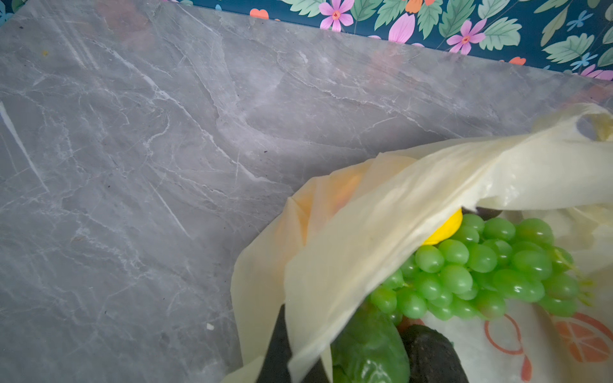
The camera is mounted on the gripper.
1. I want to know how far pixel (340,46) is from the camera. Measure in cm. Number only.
34.3
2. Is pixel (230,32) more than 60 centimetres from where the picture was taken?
no
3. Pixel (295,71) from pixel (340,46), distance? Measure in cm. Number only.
10.7
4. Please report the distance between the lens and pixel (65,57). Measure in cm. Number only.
25.2
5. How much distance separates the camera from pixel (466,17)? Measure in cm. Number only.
36.2
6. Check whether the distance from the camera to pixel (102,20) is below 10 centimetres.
no
